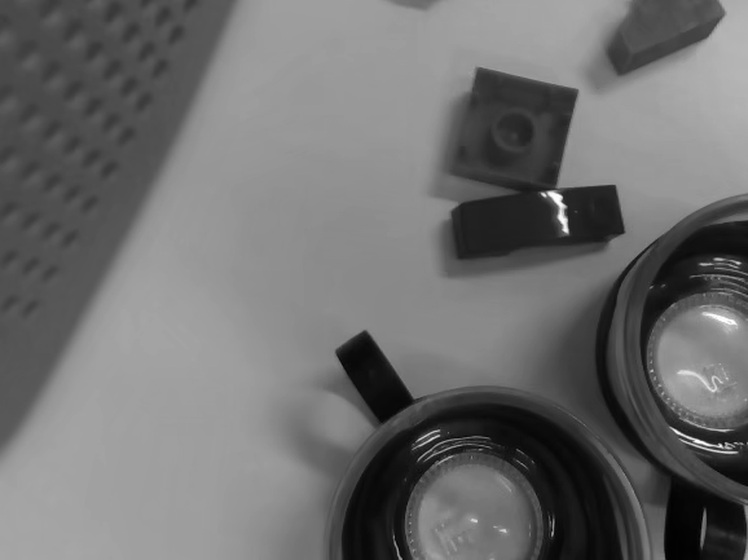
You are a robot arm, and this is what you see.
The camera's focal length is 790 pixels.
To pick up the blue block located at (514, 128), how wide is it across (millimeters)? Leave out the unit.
32

